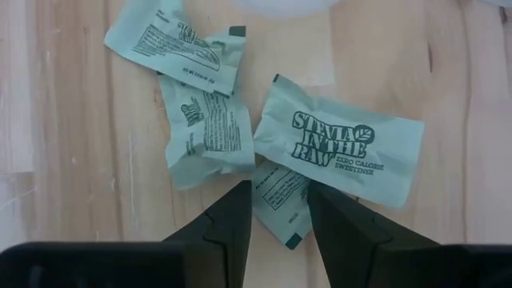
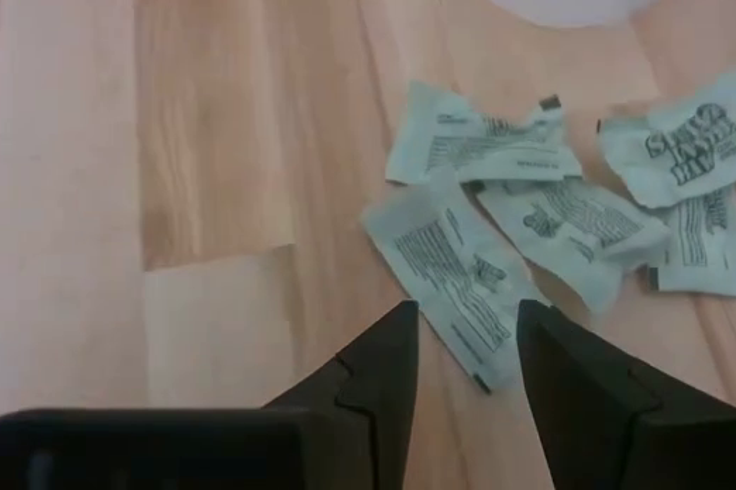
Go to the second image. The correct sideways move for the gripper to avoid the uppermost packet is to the left.
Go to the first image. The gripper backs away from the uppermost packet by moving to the right.
